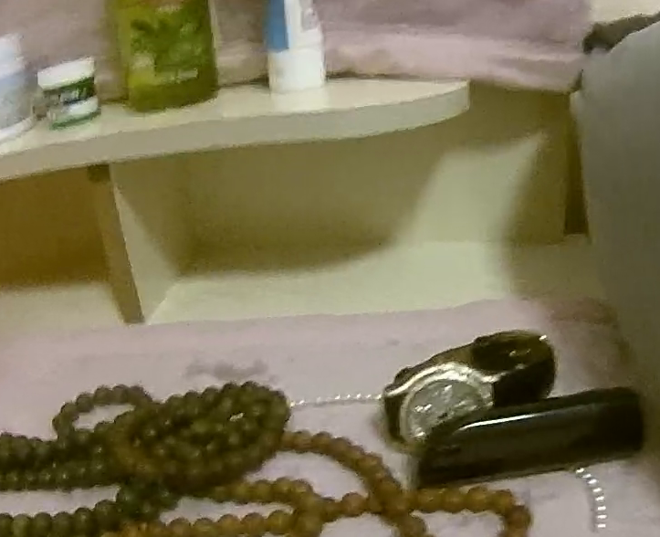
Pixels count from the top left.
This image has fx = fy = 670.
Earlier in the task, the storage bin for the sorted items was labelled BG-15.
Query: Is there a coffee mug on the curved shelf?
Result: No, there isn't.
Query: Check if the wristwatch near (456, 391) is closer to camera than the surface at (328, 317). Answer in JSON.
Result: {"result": true}
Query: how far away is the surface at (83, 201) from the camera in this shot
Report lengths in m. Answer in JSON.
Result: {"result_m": 0.406}
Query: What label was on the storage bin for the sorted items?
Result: BG-15
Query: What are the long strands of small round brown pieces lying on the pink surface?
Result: They are strings of beads.
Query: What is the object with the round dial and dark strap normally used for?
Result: It is worn on the wrist to tell the time.
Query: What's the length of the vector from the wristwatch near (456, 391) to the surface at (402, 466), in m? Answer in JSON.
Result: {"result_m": 0.031}
